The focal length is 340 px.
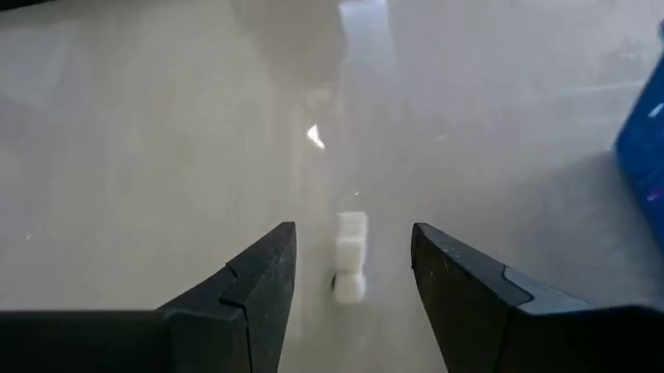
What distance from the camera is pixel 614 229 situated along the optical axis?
0.132 metres

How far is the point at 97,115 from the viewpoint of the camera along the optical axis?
210 millimetres

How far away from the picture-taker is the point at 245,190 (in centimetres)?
16.8

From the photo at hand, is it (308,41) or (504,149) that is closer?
(504,149)

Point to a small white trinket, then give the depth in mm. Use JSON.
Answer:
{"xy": [351, 255], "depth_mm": 145}

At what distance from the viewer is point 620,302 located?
0.398ft

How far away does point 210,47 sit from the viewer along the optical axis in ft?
0.716

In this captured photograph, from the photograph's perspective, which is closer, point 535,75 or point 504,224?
point 504,224

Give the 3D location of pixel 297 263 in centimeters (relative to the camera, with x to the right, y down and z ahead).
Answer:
(-1.4, 3.5, 14.8)

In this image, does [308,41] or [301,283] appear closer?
[301,283]

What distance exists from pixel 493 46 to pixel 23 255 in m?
0.272

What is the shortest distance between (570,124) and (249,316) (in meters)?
0.164

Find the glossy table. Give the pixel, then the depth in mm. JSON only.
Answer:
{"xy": [126, 135], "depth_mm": 198}

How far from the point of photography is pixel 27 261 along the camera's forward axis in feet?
0.564

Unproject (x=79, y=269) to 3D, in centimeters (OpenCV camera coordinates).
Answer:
(-12.4, 4.2, 16.5)

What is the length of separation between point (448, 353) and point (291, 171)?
109 mm

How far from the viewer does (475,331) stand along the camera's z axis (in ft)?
0.234

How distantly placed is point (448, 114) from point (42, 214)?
0.224 m

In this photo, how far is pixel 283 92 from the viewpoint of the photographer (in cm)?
19.1
